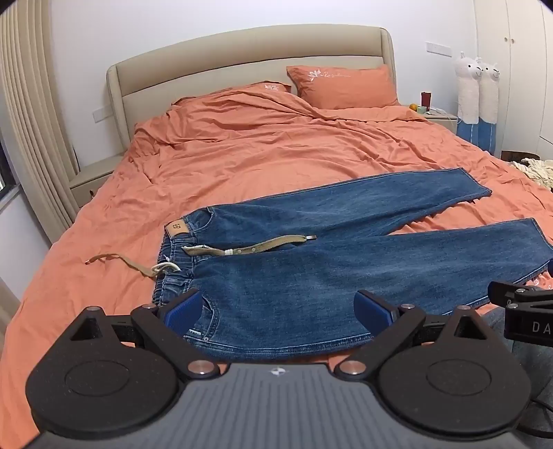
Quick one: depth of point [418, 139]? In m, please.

1.014 m

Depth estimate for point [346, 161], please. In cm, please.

86.1 cm

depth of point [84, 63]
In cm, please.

121.9 cm

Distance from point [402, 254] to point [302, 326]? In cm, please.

26.2 cm

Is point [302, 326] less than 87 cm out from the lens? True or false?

true

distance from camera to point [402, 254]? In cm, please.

49.2 cm

